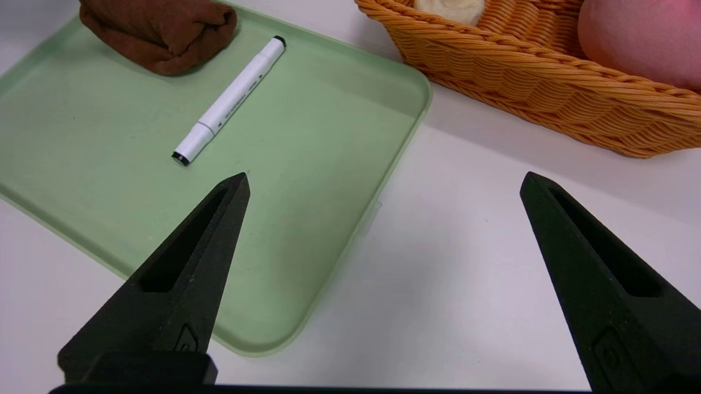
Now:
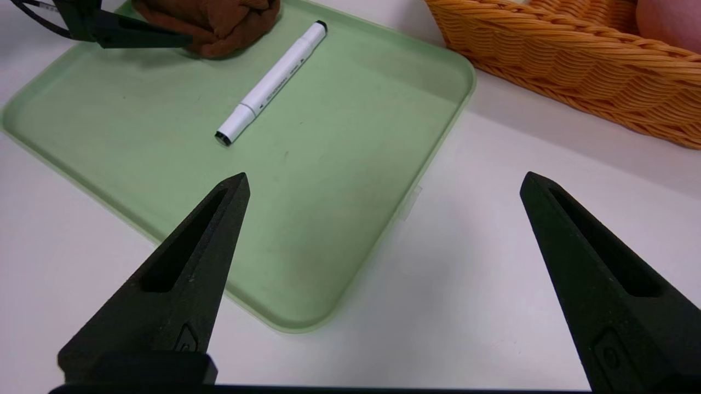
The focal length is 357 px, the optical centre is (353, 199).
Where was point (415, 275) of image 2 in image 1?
[378, 290]
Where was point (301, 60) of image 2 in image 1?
[260, 76]
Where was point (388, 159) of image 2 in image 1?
[348, 175]
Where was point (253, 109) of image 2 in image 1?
[211, 128]
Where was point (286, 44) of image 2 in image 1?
[244, 60]
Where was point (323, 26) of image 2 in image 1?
[281, 41]
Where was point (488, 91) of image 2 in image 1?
[444, 103]
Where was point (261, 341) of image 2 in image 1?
[225, 366]
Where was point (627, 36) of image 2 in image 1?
[564, 57]
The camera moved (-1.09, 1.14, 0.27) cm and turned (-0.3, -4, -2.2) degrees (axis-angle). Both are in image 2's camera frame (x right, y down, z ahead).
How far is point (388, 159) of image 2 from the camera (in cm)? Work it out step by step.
In image 1: (348, 175)
Lens distortion: small
Corrected for the turn = (348, 175) rotated by (0.3, 4, 2.2) degrees = (374, 173)
Shift in x = 374 - 388 = -14 px
Pixels from centre = 374 - 353 = 21 px
Depth = (focal length × move right - pixels from centre × move ahead) / shift = (357 × (-1.09) - 21 × 0.27) / (-14) = (-389.13 - 5.67) / (-14) = -394.8 / (-14) = 28.2 cm
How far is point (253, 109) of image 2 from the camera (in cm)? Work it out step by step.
In image 1: (211, 128)
Lens distortion: small
Corrected for the turn = (211, 128) rotated by (0.3, 4, 2.2) degrees = (242, 123)
Shift in y = 123 - 109 = 14 px
Pixels from centre = 123 - 199 = -76 px
Depth = (focal length × move down - pixels from centre × move ahead) / shift = (357 × 1.14 - (-76) × 0.27) / 14 = (406.98 - (-20.52)) / 14 = 427.5 / 14 = 30.5 cm
